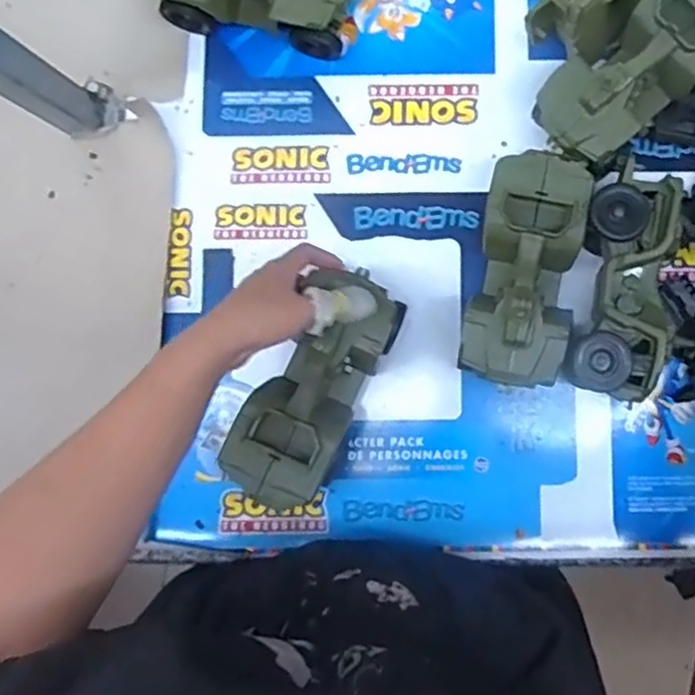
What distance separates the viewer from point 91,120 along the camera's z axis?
62.8 centimetres

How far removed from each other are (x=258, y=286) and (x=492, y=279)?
18.8 cm

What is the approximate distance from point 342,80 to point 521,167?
19.7 centimetres

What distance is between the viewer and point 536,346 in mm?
500

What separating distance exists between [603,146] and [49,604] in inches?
17.90

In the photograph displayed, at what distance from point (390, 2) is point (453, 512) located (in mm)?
445

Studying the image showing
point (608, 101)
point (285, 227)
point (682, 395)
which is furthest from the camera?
point (285, 227)

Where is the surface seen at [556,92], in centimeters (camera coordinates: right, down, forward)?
(16.4, -19.8, 50.6)

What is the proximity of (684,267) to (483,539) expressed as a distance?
0.925 feet

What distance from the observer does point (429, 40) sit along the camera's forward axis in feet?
1.938

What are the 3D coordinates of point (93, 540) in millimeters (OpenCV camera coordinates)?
(-131, 102, 416)

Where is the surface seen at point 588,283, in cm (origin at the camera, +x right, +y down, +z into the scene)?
(20.8, -5.4, 56.2)

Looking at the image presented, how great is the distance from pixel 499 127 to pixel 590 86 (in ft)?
0.348

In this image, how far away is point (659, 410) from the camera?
21.57 inches

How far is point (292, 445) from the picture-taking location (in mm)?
560

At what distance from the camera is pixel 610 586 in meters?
0.905

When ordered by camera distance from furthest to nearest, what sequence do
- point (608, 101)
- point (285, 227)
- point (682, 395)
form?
1. point (285, 227)
2. point (682, 395)
3. point (608, 101)

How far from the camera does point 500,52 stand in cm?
57.4

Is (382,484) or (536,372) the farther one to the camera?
(382,484)

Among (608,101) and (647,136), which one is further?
(647,136)

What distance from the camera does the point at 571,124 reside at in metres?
0.503

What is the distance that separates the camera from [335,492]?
591 mm

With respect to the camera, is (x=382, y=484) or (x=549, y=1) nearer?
(x=549, y=1)
